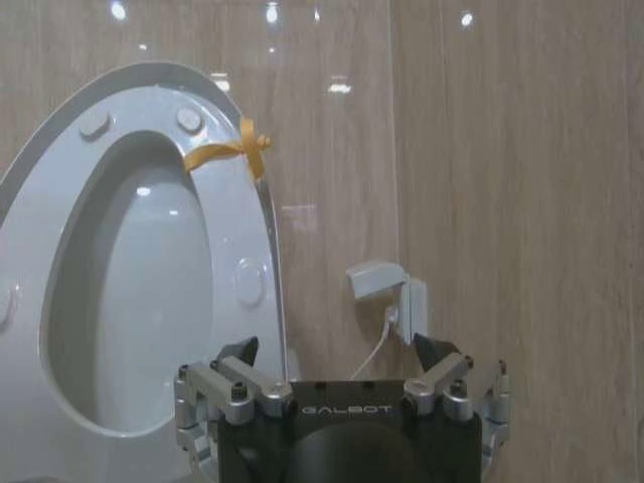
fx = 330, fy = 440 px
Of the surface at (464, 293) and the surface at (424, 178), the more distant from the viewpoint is the surface at (424, 178).
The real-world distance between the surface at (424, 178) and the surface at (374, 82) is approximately 8.6 inches.
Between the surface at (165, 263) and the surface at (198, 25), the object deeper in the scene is the surface at (198, 25).
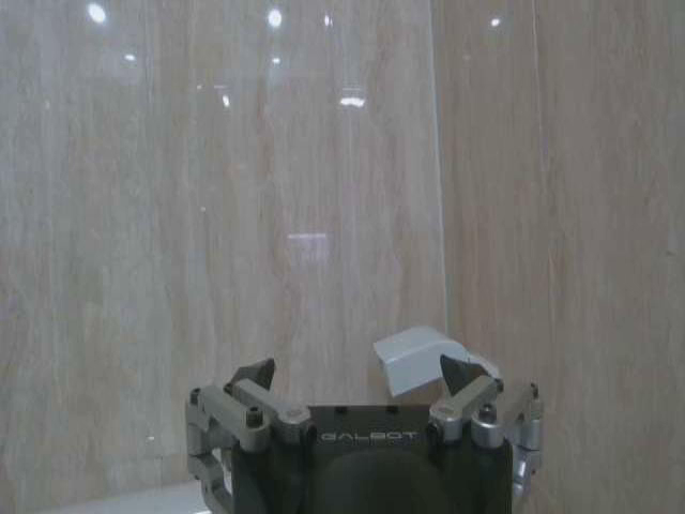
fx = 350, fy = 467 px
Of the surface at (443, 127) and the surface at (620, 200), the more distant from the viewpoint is the surface at (443, 127).
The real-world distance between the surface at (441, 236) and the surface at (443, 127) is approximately 5.4 inches.
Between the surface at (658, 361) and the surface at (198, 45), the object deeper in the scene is the surface at (198, 45).
